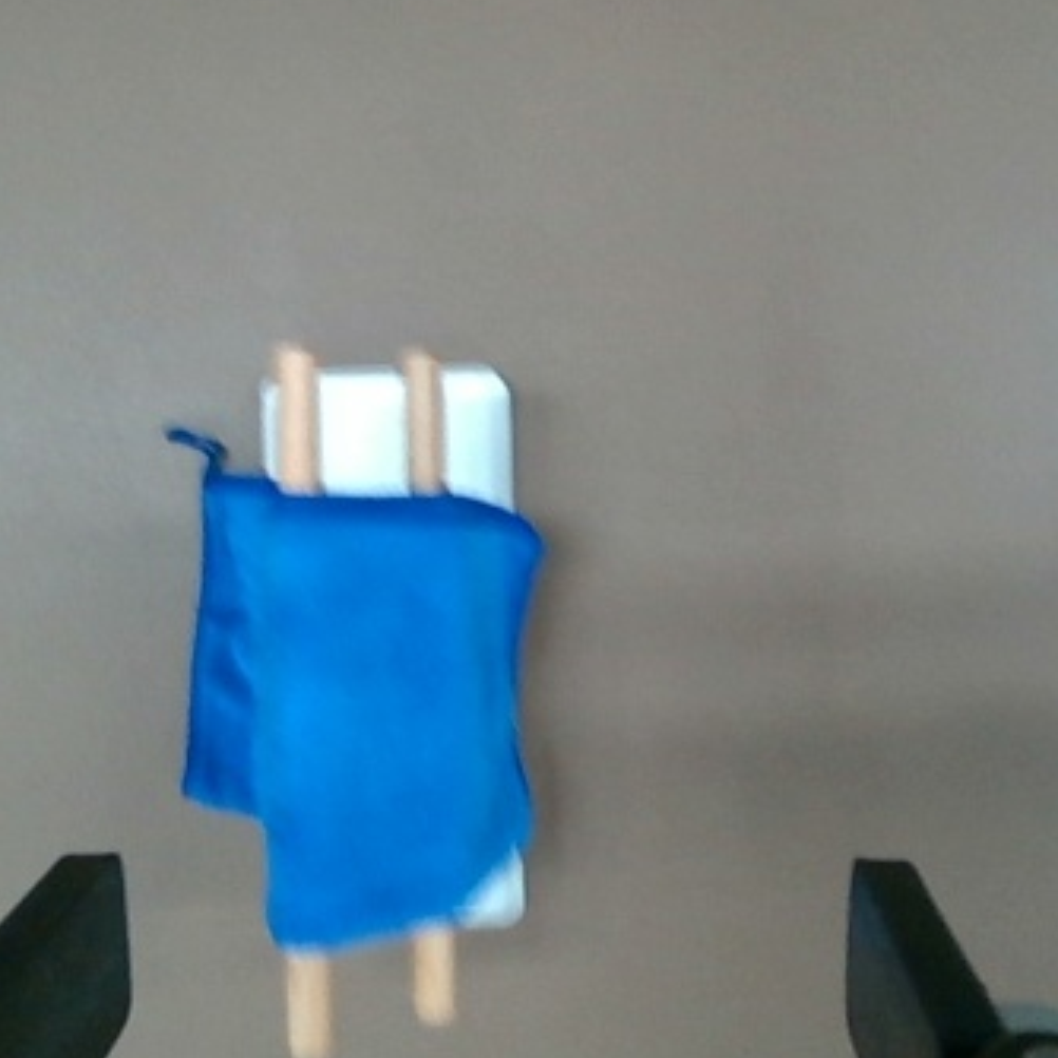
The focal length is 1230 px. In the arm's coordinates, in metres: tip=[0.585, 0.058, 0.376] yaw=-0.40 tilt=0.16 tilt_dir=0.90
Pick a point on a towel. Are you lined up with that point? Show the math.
Towel: pixel (359, 711)
Spot straight below the gripper: (506, 684)
Error right in the picture ~ -0.051 m
Error up in the picture ~ -0.003 m
Picture right, in the arm's axes = (cos(yaw), sin(yaw)) = (cos(-0.40), sin(-0.40)) = (0.921, -0.389)
Picture up, in the arm's axes = (-sin(yaw), cos(yaw)) = (0.389, 0.921)
Move = error right * picture right + error up * picture up = -0.051 * (0.921, -0.389) + (-0.003) * (0.389, 0.921) = (-0.048, 0.017) m
Goal = tip + move = (0.585, 0.058) + (-0.048, 0.017) = (0.537, 0.075) m
Length of the move = sqrt((-0.048)**2 + 0.017**2) = 0.051 m
Lined up (within 0.02 m)? 0.051 >= 0.02, so no
